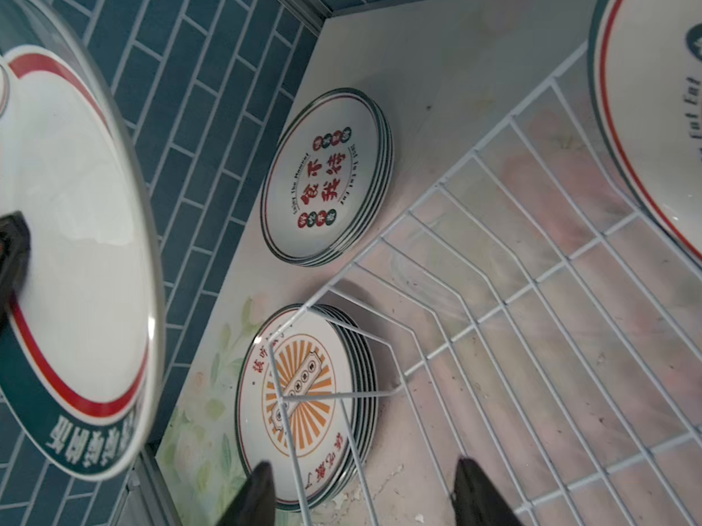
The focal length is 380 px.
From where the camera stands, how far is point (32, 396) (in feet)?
0.66

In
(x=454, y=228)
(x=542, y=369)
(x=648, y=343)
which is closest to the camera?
(x=648, y=343)

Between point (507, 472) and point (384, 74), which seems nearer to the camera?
point (507, 472)

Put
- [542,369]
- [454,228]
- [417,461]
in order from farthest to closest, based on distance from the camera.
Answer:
[454,228] > [417,461] > [542,369]

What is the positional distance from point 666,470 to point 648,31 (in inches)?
8.68

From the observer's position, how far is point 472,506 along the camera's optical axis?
0.248ft

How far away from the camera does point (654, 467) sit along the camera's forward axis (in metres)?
0.22

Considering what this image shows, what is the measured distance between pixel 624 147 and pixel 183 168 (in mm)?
550

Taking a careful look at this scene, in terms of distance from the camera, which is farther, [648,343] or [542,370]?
[542,370]

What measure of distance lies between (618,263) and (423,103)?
0.25 meters

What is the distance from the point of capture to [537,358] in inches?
11.04

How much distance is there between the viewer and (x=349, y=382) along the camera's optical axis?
344 mm

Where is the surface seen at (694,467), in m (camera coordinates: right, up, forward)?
(0.193, -0.107, 0.211)

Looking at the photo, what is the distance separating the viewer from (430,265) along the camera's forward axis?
1.194 feet

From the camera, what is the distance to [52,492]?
59.1 centimetres

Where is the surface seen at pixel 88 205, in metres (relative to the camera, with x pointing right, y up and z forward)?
(-0.107, 0.022, 0.160)

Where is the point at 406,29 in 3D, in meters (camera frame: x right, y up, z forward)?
(0.068, 0.265, 0.464)

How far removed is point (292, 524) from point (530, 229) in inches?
14.15

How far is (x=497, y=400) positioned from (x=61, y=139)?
0.30 metres

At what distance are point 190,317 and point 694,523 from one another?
2.106ft

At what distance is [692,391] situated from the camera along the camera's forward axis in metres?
0.22

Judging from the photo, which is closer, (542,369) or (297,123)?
(542,369)

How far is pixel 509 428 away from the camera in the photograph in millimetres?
283
